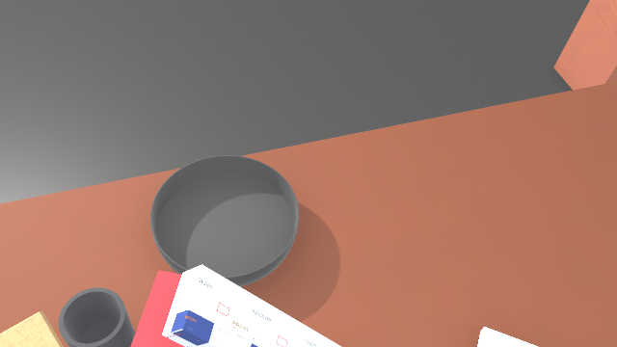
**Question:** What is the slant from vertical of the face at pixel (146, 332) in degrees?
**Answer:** 90

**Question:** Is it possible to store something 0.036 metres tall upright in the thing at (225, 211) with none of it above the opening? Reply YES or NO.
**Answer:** NO

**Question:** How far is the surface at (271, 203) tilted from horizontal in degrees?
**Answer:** 0

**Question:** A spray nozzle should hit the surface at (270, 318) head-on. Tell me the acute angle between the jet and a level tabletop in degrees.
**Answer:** 49

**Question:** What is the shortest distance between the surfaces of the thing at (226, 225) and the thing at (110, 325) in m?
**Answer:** 0.056

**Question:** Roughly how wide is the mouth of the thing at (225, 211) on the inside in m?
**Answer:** 0.134

